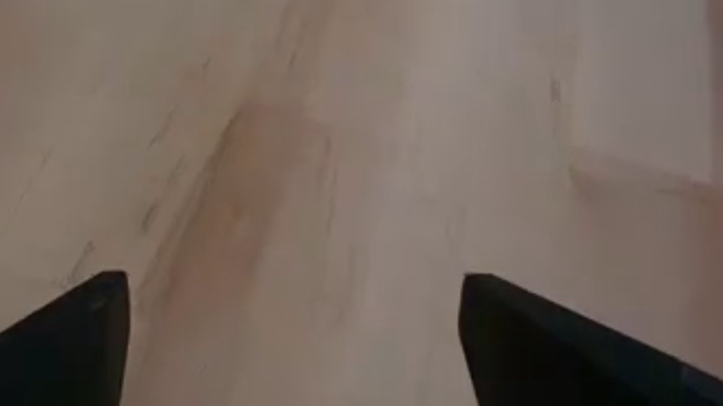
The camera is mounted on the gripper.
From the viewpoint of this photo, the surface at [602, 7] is 249 millimetres away.
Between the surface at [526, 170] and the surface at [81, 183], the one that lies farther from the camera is the surface at [526, 170].
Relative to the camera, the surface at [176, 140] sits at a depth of 186 millimetres.
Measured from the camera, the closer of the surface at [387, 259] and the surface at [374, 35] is the surface at [387, 259].
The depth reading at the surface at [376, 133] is 201 millimetres.
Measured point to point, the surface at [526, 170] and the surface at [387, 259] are 51 millimetres apart.
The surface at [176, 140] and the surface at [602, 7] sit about 151 millimetres from each other.
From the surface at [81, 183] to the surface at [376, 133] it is 82 millimetres.
